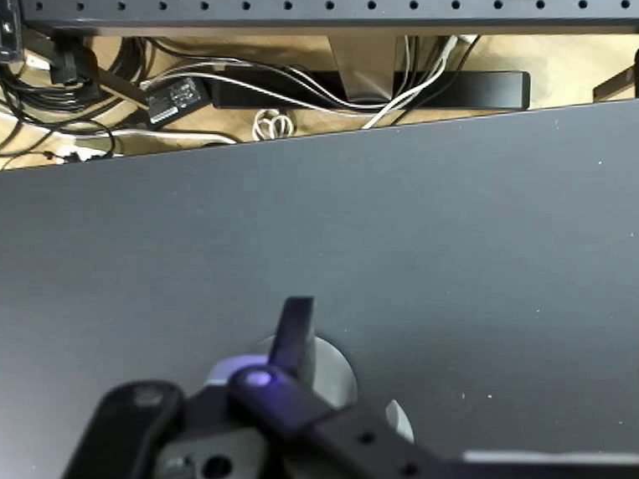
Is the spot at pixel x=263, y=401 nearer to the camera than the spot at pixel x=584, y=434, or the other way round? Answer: I'd say the spot at pixel x=263, y=401.
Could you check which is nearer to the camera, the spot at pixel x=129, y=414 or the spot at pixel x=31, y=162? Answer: The spot at pixel x=129, y=414 is closer to the camera.
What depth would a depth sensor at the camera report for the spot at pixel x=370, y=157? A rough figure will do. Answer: I'd estimate 454 mm.
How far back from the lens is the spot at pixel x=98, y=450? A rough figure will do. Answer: About 96 mm from the camera.
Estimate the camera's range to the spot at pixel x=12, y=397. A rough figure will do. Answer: It's about 499 mm away.
